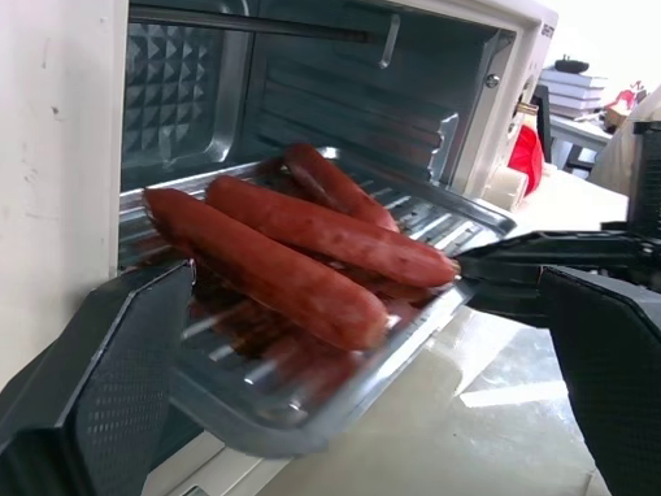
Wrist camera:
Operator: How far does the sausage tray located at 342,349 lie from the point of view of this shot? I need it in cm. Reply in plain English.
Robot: Along the camera's viewing axis, the sausage tray located at 342,349 is 17.4 centimetres out.
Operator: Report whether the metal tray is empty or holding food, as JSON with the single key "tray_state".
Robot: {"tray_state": "holding food"}
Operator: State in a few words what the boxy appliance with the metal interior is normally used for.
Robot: Baking, toasting or heating food
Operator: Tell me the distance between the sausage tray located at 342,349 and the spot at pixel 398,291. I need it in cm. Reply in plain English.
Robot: In the real scene, the sausage tray located at 342,349 and the spot at pixel 398,291 are separated by 4.5 centimetres, point to point.
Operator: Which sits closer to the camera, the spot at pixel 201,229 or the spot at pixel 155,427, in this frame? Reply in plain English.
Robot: Of the spot at pixel 201,229 and the spot at pixel 155,427, the one in front from the camera's view is the spot at pixel 155,427.
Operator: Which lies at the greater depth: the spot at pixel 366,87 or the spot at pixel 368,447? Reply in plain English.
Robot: Of the spot at pixel 366,87 and the spot at pixel 368,447, the more distant from the viewpoint is the spot at pixel 366,87.
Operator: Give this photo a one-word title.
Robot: Sausages
